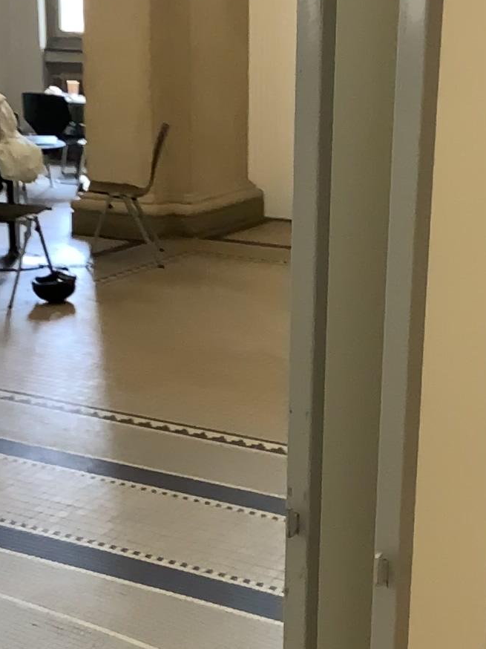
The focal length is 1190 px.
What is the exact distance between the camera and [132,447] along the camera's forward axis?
4.18 metres

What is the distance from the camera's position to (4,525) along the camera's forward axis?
11.7 feet

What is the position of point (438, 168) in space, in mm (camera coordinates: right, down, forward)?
(150, -119, 910)

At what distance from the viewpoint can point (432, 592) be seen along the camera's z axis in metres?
1.06

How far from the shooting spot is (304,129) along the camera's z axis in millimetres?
983

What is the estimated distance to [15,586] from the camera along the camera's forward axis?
3179 mm

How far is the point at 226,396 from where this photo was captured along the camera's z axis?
4.67 meters

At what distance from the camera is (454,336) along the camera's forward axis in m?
1.00

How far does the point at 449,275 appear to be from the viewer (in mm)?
966

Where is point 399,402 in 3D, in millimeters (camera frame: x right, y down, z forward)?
(125, 62, 941)

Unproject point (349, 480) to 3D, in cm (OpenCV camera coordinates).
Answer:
(10, 15, 114)

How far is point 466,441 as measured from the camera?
3.49ft
